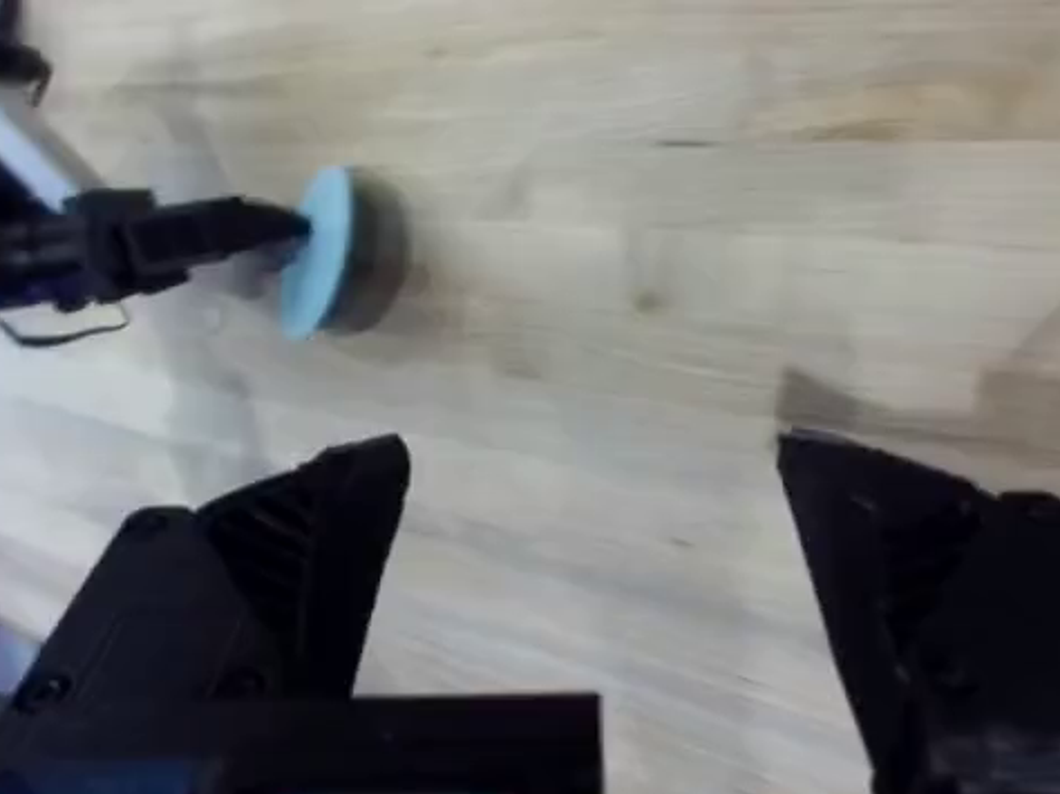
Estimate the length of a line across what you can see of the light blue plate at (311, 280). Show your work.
Actual size ≈ 11.1 cm
Edges: (297, 337), (339, 168)
Size in the image = √((339 - 297)² + (337 - 168)²) = 174 px
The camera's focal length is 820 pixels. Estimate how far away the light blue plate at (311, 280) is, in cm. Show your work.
Distance = focal length × actual size / size in the image = 820 × 11.1 / 174 = 52.3 cm
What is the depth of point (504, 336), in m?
0.486
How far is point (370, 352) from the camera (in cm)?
53.9
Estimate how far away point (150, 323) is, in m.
0.651
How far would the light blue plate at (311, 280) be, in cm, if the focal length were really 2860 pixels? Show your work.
Distance = focal length × actual size / size in the image = 2860 × 11.1 / 174 = 182.4 cm
